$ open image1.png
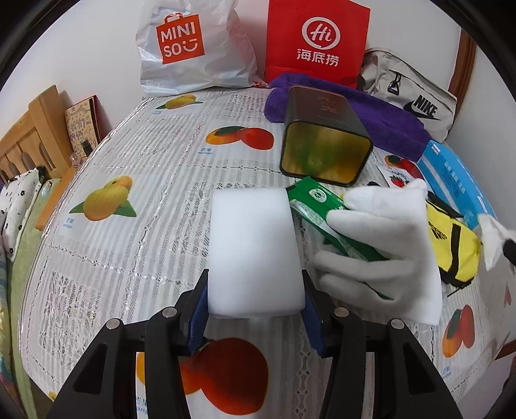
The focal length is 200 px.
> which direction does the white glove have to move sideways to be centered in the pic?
left
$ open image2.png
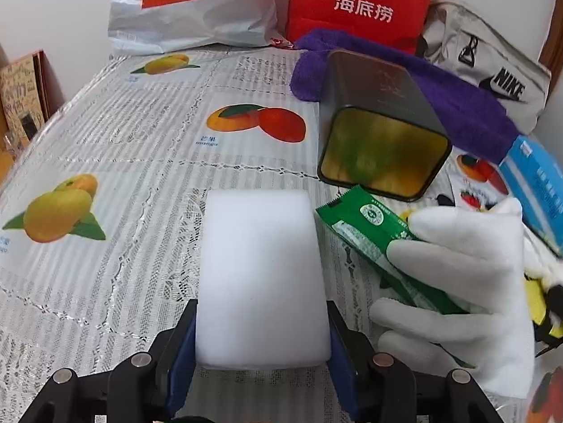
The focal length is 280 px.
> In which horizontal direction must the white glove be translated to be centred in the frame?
left
